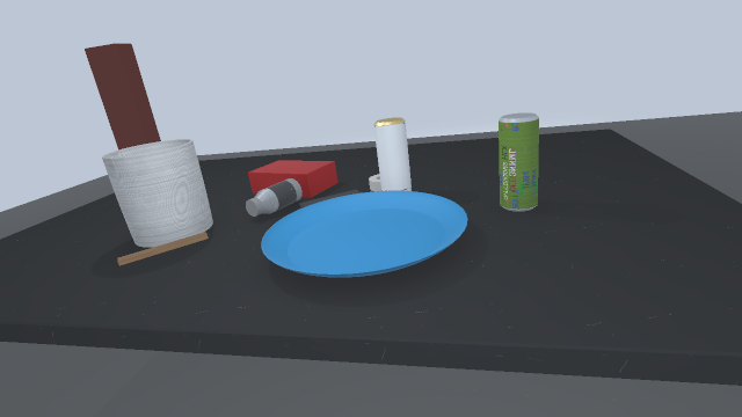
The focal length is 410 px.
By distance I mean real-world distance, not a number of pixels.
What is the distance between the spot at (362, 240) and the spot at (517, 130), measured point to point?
255 mm

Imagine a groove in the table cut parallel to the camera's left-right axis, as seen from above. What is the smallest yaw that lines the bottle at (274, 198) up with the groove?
56 deg

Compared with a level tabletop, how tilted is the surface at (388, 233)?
0 deg

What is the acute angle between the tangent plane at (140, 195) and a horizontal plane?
89 deg

